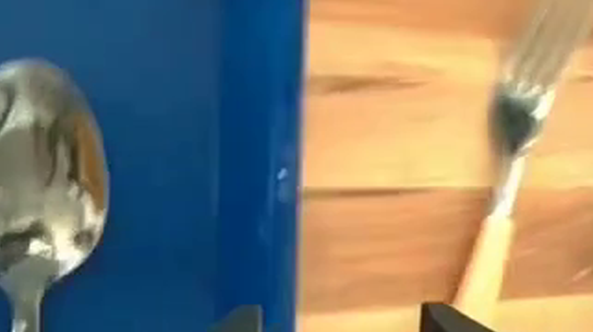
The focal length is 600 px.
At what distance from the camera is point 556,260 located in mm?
244

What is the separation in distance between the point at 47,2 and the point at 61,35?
0.010 metres

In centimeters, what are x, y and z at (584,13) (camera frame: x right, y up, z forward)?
(11.4, 6.0, 24.4)

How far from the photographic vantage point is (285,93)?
0.184 meters

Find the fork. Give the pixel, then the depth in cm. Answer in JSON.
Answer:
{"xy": [512, 152], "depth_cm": 23.5}

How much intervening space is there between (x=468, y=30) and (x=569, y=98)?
0.054 m

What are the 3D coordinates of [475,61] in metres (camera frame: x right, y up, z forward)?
(0.067, 0.038, 0.229)

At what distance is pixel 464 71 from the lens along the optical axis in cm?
22.7

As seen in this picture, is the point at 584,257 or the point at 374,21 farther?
the point at 584,257

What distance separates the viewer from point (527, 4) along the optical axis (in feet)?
0.773

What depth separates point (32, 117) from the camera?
0.519 feet

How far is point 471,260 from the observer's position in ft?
0.746

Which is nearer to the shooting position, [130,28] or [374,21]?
[130,28]

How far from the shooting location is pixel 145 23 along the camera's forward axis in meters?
0.191

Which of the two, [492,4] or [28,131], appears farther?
[492,4]

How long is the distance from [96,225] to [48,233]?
13 millimetres

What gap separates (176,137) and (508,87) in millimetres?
128

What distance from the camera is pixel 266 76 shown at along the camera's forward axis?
0.606 ft

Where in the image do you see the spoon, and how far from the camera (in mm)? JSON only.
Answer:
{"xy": [26, 196], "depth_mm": 161}
